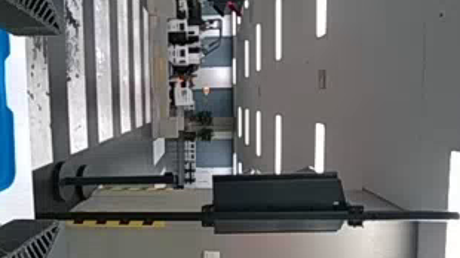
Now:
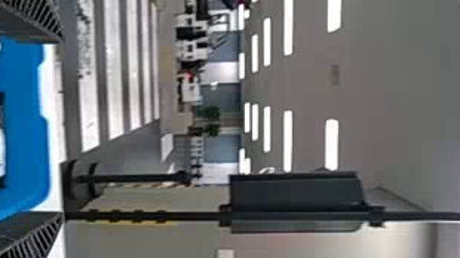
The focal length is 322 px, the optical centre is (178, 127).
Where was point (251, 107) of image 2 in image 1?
[243, 112]
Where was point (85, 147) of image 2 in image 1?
[73, 149]
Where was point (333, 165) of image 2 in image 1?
[320, 167]
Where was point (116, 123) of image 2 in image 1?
[106, 126]
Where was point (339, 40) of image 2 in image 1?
[326, 45]
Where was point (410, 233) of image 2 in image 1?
[391, 233]
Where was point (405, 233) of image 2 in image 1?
[387, 233]
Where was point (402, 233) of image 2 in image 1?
[384, 233]
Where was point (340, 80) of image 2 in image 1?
[328, 84]
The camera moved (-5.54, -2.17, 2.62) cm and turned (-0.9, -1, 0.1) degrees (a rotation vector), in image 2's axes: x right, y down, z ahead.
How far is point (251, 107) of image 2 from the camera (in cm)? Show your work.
In image 1: (243, 112)
Lens distortion: small
Corrected for the turn = (243, 112) rotated by (0.9, 1, -0.1) degrees = (249, 107)
Parallax in x = 249 - 251 = -2 px, too small to triangulate
Depth by eye ≈ 922.5 cm
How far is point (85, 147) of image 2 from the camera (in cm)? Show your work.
In image 1: (73, 149)
Lens distortion: small
Corrected for the turn = (73, 149) rotated by (0.9, 1, -0.1) degrees = (79, 144)
Parallax in x = 79 - 85 = -6 px, too small to triangulate
Depth by eye ≈ 274.2 cm
